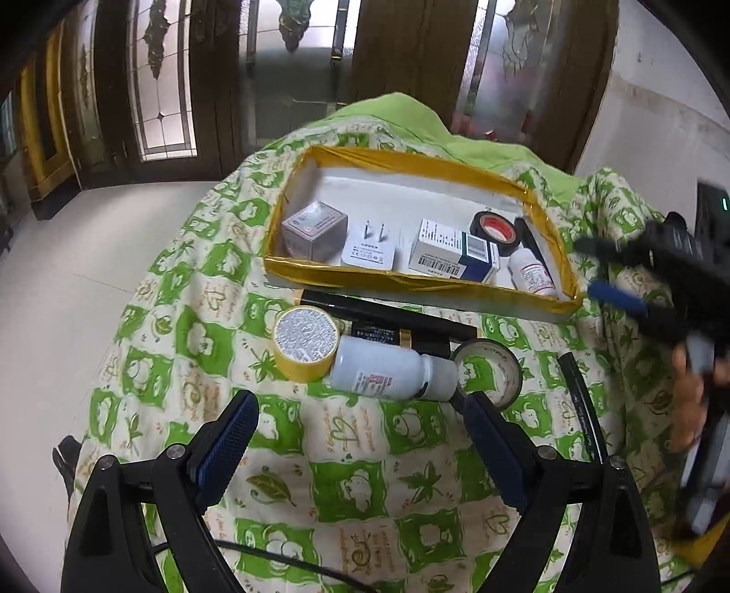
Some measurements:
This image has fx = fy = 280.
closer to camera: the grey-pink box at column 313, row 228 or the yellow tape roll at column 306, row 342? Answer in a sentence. Depth-wise, of the grey-pink box at column 313, row 228 and the yellow tape roll at column 306, row 342, the nearer is the yellow tape roll.
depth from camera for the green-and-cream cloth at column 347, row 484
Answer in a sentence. The green-and-cream cloth at column 347, row 484 sits 0.138 meters from the camera.
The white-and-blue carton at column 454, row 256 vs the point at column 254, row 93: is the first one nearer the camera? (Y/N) Y
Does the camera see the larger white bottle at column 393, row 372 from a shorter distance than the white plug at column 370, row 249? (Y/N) Y
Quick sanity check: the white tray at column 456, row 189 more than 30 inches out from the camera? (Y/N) N
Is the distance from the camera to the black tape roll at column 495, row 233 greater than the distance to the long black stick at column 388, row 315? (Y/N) Y
